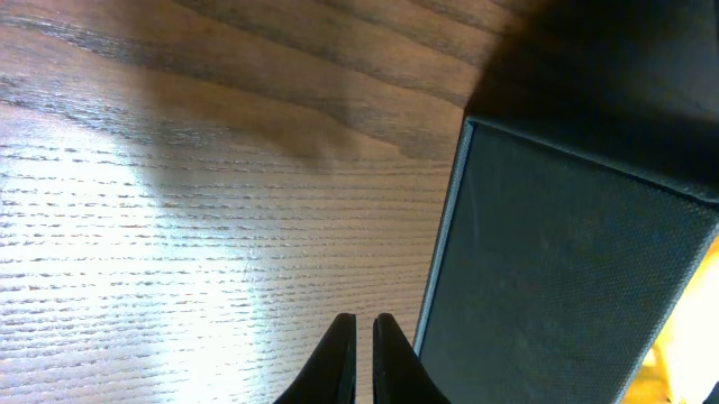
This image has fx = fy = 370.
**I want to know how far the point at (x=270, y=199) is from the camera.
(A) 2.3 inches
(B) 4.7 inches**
(B)

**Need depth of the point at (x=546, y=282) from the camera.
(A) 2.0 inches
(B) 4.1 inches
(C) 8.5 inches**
(B)

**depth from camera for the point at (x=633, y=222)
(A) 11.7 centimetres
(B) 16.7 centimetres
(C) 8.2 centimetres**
(C)

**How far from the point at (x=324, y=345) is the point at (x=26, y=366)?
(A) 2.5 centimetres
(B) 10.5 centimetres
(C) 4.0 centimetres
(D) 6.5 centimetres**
(B)

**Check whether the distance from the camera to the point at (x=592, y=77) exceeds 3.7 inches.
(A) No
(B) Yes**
(B)

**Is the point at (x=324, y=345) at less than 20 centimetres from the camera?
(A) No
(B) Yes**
(B)

